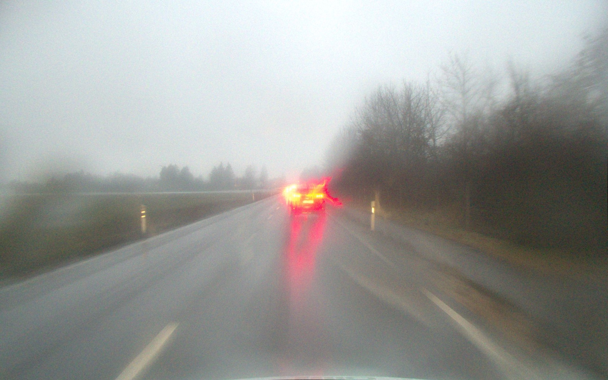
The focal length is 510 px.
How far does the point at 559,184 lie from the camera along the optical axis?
15004 mm

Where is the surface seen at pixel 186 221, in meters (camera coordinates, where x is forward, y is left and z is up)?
(26.90, 6.44, -1.71)

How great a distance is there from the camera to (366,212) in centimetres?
1914

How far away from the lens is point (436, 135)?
3914 centimetres

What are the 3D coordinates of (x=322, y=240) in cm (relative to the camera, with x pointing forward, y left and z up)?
(2442, -63, -243)

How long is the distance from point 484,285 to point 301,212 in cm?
1596

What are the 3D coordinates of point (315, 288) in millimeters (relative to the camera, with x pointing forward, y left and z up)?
(7879, -105, -1484)

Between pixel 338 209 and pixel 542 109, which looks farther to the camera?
pixel 338 209

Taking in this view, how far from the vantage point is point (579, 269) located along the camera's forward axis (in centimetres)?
1053

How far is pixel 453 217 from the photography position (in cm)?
2644

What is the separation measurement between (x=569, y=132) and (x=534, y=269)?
4.66 metres

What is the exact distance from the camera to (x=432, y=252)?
509 inches

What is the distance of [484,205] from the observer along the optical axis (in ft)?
70.7

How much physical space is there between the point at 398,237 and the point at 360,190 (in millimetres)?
3477

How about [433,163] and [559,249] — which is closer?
[559,249]

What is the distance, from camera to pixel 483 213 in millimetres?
21960

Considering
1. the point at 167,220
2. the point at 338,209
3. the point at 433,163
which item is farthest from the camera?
the point at 433,163

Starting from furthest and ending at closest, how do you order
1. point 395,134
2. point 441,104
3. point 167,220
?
1. point 395,134
2. point 441,104
3. point 167,220

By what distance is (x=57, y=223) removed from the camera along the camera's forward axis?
1371 inches

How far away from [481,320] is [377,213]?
13258 millimetres

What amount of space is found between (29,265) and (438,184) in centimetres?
2817

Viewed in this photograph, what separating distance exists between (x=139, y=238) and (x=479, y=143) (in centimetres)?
1439

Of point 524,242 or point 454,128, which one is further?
point 454,128
